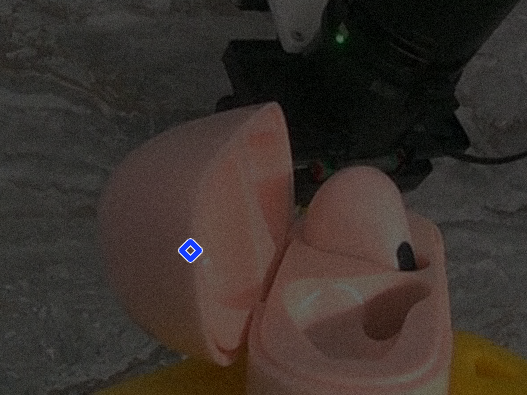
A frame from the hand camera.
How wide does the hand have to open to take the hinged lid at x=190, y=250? approximately 0.8 inches
